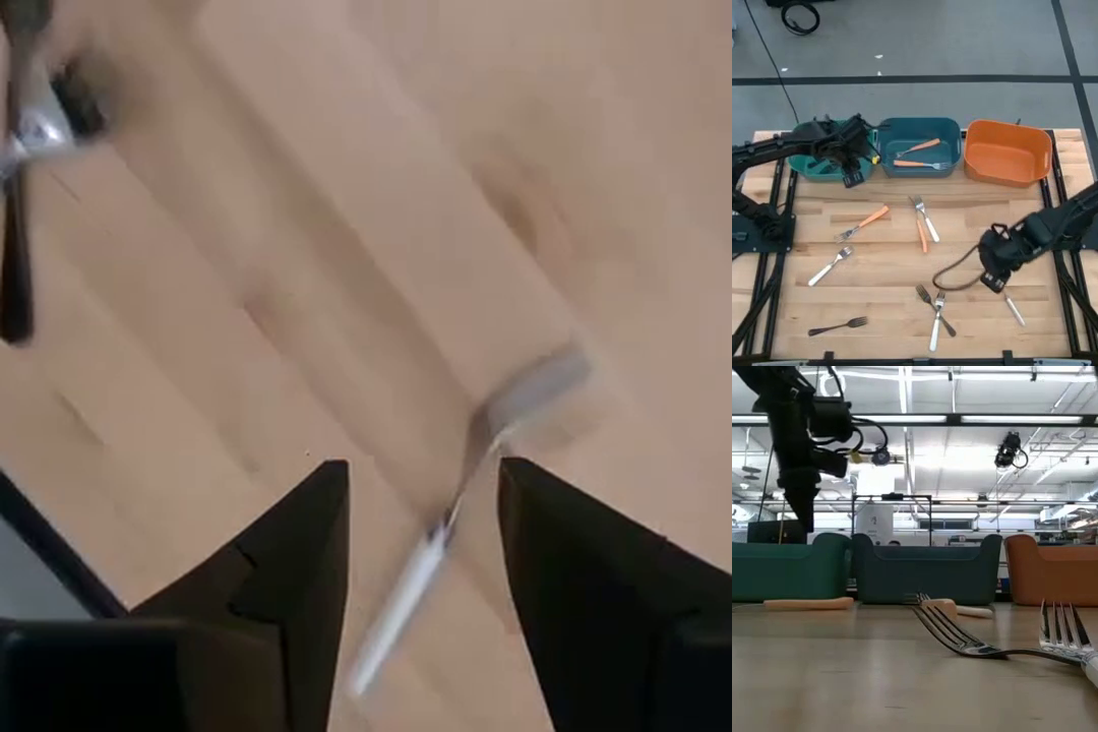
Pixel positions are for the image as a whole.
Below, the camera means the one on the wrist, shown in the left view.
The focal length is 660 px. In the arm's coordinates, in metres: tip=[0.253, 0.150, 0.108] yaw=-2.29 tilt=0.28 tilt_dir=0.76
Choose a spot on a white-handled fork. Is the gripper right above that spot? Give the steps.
White-handled fork: pixel (440, 534)
Going straight down, the gripper lands at: (498, 311)
Error right in the picture ≈ -0.016 m
Error up in the picture ≈ -0.085 m
Picture right, in the arm's axes = (cos(yaw), sin(yaw)) = (cos(-2.29), sin(-2.29)) = (-0.659, -0.752)
Picture up, in the arm's axes = (-sin(yaw), cos(yaw)) = (0.752, -0.659)
Move = error right × picture right + error up × picture up = -0.016 × (-0.659, -0.752) + (-0.085) × (0.752, -0.659) = (-0.053, 0.068) m
New position = tip + move = (0.253, 0.150) + (-0.053, 0.068) = (0.200, 0.218) m
Length of the move = √((-0.053)² + 0.068²) = 0.086 m
Lined up (within 0.02 m)? 0.086 ≥ 0.02, so no
